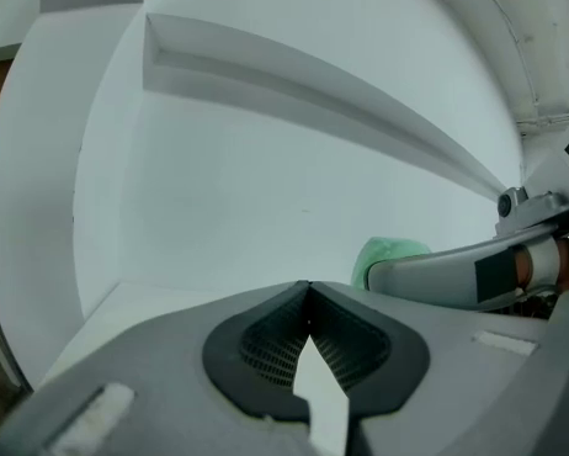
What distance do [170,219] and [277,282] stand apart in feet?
1.259

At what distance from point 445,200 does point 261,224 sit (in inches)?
45.26

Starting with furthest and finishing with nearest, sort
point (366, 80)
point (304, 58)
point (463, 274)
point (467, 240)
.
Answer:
point (467, 240) → point (366, 80) → point (304, 58) → point (463, 274)

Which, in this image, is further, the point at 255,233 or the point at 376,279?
the point at 255,233

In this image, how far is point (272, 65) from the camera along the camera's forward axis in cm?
43.4

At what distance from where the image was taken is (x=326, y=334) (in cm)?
9.6

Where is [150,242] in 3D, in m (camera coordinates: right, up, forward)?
(-0.377, -0.052, 0.481)

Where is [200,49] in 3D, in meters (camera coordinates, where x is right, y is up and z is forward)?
(-0.266, 0.500, 0.370)

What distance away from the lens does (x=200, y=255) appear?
1.756 ft

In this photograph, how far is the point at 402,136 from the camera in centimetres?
71.1

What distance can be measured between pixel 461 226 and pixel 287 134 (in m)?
1.466

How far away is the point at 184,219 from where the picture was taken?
0.502 meters

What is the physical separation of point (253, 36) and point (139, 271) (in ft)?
2.330

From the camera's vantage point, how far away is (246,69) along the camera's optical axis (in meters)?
0.454

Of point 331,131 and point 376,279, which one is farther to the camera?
point 331,131

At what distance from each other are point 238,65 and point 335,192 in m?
0.546

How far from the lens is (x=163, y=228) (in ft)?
1.596

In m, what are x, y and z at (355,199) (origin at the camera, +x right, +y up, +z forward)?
(0.273, 0.107, 0.677)

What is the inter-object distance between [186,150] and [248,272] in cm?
40.7

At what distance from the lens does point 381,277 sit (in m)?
0.091

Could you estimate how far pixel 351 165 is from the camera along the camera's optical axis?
64.4cm

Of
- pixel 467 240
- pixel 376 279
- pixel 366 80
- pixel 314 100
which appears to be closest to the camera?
pixel 376 279

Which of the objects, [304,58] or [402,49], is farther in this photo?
[402,49]
